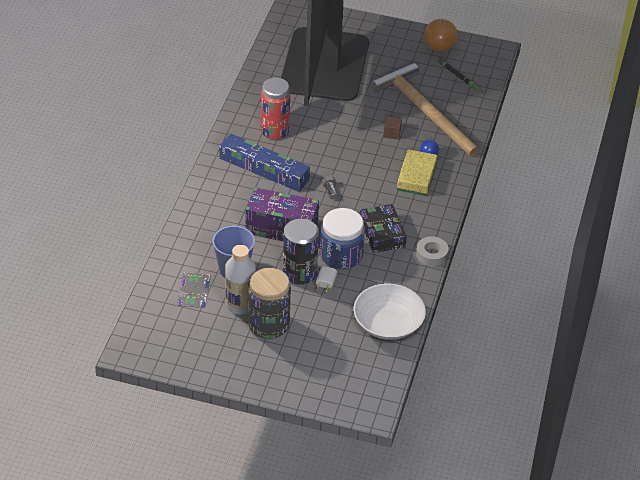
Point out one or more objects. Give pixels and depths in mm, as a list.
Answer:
- box [277,212]: 3548 mm
- bolt [330,186]: 3674 mm

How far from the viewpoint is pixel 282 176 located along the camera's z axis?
3.681m

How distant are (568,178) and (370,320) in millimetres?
1478

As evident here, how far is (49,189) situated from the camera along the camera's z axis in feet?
15.380

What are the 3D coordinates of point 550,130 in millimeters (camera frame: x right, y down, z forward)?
(620, -295, 4907)

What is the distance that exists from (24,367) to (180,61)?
3.801 feet

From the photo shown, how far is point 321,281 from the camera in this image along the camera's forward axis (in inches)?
137.55

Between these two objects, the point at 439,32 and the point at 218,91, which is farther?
the point at 218,91

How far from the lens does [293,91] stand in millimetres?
3889

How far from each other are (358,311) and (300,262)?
14.5 cm

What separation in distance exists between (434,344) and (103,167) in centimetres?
102.3

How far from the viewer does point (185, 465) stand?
13.408 ft

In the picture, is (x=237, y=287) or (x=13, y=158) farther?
(x=13, y=158)

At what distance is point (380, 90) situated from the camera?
390.0 centimetres

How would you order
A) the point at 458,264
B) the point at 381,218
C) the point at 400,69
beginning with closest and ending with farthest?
the point at 381,218, the point at 400,69, the point at 458,264

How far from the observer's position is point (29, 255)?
452.3 cm

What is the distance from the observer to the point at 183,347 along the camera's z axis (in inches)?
133.44

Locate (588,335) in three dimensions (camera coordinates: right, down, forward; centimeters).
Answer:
(64.8, 23.0, 439.7)
